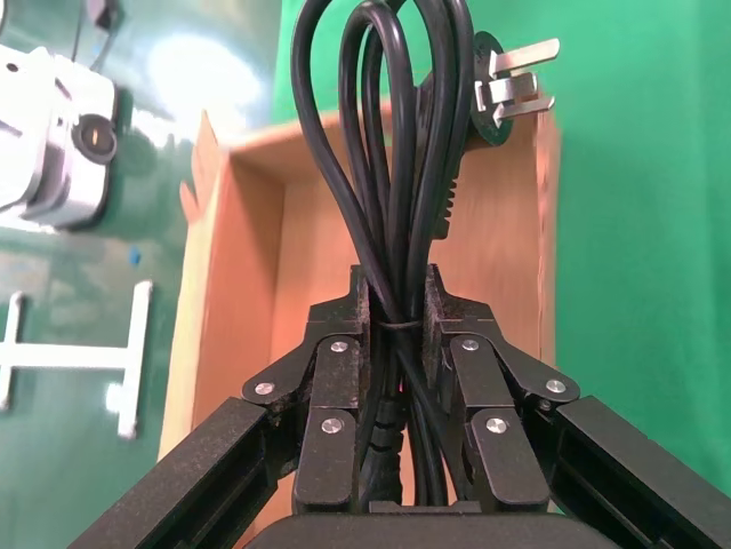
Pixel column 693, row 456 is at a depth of 0.189 m.
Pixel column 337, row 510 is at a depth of 0.077 m.
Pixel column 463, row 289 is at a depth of 0.255 m.
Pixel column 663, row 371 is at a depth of 0.199 m.
